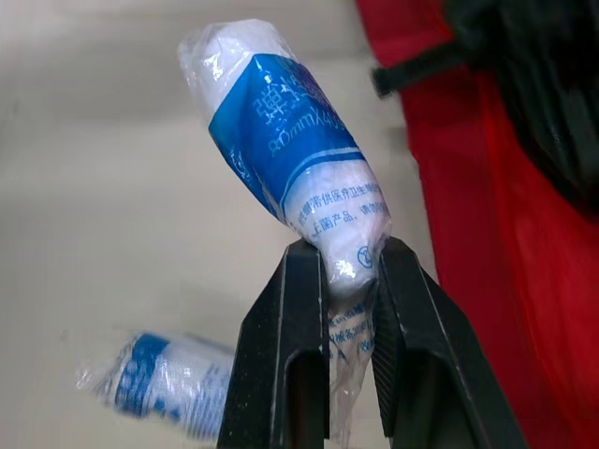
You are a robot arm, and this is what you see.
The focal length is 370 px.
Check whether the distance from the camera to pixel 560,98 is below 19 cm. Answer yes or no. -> yes
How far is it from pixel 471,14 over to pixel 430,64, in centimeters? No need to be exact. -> 2 cm
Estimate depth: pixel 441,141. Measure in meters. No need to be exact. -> Roughly 0.16 m.
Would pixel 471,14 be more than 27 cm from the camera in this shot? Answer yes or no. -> no
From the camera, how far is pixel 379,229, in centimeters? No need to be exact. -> 8 cm or so.
